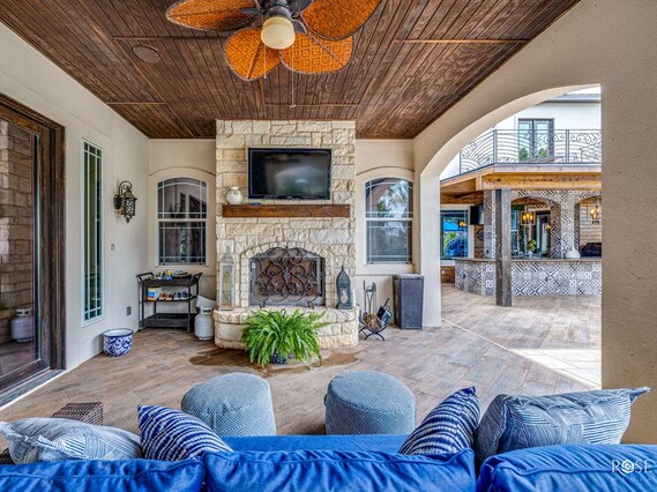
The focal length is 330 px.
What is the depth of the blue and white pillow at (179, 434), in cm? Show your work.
Edge pixels: (140, 447), (231, 448)
Real size: about 28.7 cm
Size in pixels = sqrt((231 - 140)^2 + (448 - 447)^2) = 91 px
Depth = focal length * real size / size in pixels = 330 * 28.7 / 91 = 104.1 cm
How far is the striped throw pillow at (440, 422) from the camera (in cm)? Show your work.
Edge pixels: (407, 454), (474, 387)
Real size: about 31.0 cm
Size in pixels = sqrt((474 - 407)^2 + (454 - 387)^2) = 95 px
Depth = focal length * real size / size in pixels = 330 * 31.0 / 95 = 107.7 cm
